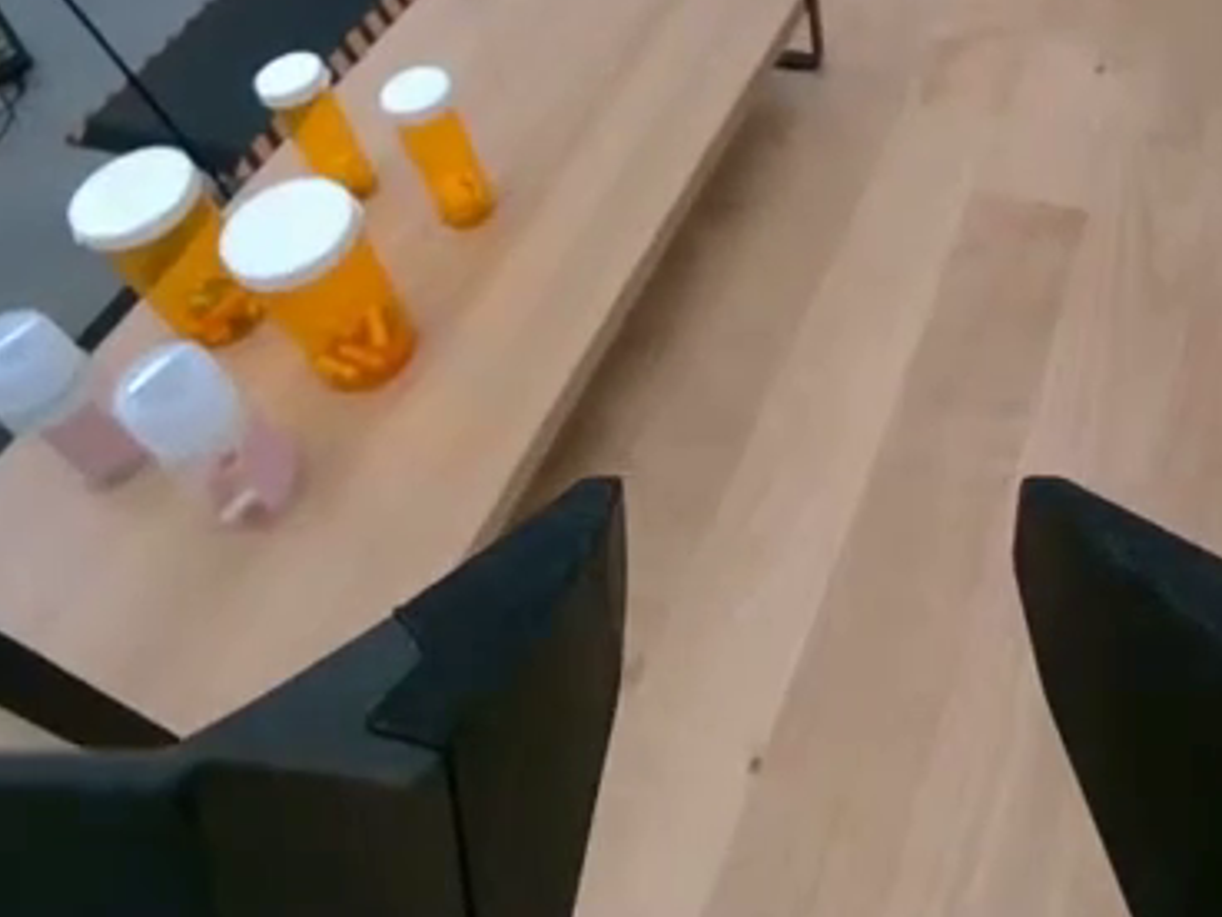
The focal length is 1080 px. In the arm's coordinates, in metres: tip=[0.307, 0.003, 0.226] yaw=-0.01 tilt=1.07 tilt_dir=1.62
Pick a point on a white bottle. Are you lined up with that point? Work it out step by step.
White bottle: at (21, 363)
Going straight down, the gripper lands: below the image
Offset right in the image ≈ -0.250 m
Offset up in the image ≈ 0.161 m
Image right, in the arm's axes = (cos(yaw), sin(yaw)) = (cos(-0.01), sin(-0.01)) = (1.000, -0.010)
Image up, in the arm's axes = (-sin(yaw), cos(yaw)) = (0.010, 1.000)
Move = offset right × image right + offset up × image up = -0.250 × (1.000, -0.010) + 0.161 × (0.010, 1.000) = (-0.248, 0.164) m
New position = tip + move = (0.307, 0.003) + (-0.248, 0.164) = (0.059, 0.167) m
Distance to move = √((-0.248)² + 0.164²) = 0.297 m
Lined up (within 0.02 m)? 0.297 ≥ 0.02, so no
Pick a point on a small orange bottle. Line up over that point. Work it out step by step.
Small orange bottle: at (420, 88)
Going straight down, the gripper lands: below the image
Offset right in the image ≈ -0.134 m
Offset up in the image ≈ 0.269 m
Image right, in the arm's axes = (cos(yaw), sin(yaw)) = (cos(-0.01), sin(-0.01)) = (1.000, -0.010)
Image up, in the arm's axes = (-sin(yaw), cos(yaw)) = (0.010, 1.000)
Move = offset right × image right + offset up × image up = -0.134 × (1.000, -0.010) + 0.269 × (0.010, 1.000) = (-0.131, 0.270) m
New position = tip + move = (0.307, 0.003) + (-0.131, 0.270) = (0.176, 0.273) m
Distance to move = √((-0.131)² + 0.270²) = 0.300 m
Lined up before the move (within 0.02 m)? 0.300 ≥ 0.02, so no
